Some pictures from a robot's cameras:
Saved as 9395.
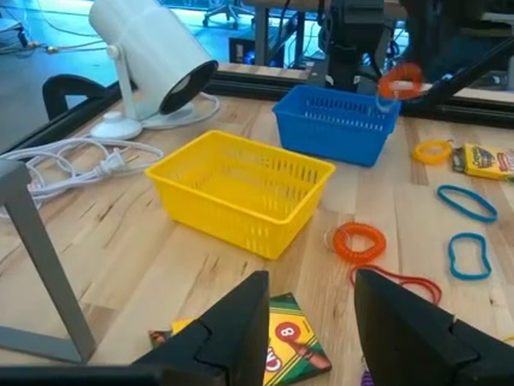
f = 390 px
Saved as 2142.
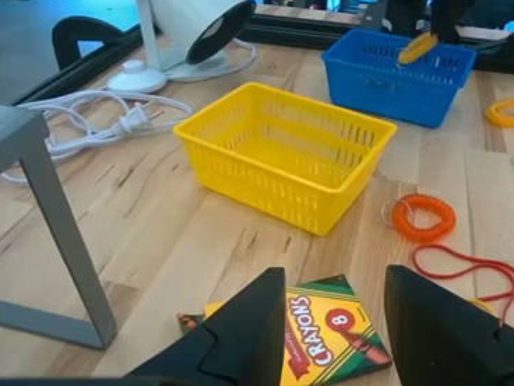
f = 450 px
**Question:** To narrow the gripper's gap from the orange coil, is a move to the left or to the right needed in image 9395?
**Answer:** right

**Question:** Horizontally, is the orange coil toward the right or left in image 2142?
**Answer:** right

